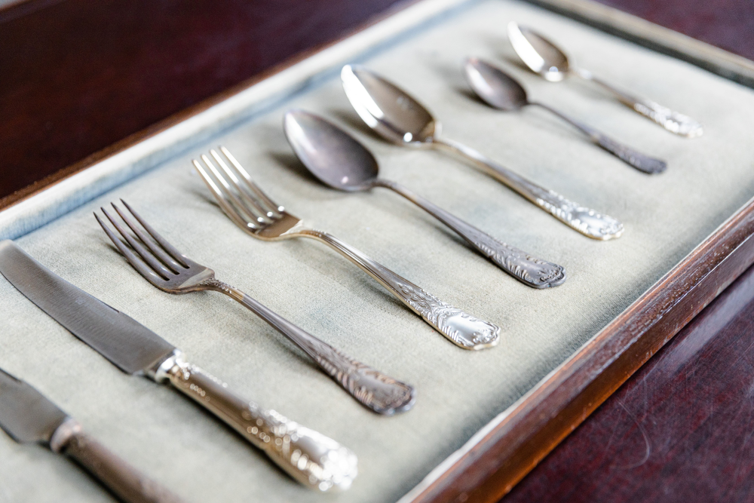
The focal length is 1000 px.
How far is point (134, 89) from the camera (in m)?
0.633
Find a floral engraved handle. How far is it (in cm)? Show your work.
Position in the image: (333, 361)
Edge pixels: (206, 280), (407, 409)
Size in pixels = √((407 − 206)² + (409 − 280)²) = 239 px
Physical size ≈ 9.9 cm
Depth = focal length × physical size / size in pixels = 1000 × 9.9 / 239 = 41.4 cm
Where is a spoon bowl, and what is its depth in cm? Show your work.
Position in the image: (388, 108)
Edge pixels: (341, 72), (432, 141)
Size in pixels = √((432 − 341)² + (141 − 72)²) = 114 px
Physical size ≈ 6.6 cm
Depth = focal length × physical size / size in pixels = 1000 × 6.6 / 114 = 57.9 cm
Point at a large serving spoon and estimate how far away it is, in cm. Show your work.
Position in the image: (364, 176)
Edge pixels: (283, 124), (559, 284)
Size in pixels = √((559 − 283)² + (284 − 124)²) = 319 px
Physical size ≈ 16.8 cm
Depth = focal length × physical size / size in pixels = 1000 × 16.8 / 319 = 52.7 cm
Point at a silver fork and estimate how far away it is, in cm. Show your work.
Position in the image: (203, 278)
Edge pixels: (94, 215), (409, 407)
Size in pixels = √((409 − 94)² + (407 − 215)²) = 369 px
Physical size ≈ 16.2 cm
Depth = focal length × physical size / size in pixels = 1000 × 16.2 / 369 = 43.9 cm
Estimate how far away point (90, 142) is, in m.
0.586
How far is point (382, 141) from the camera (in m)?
0.565
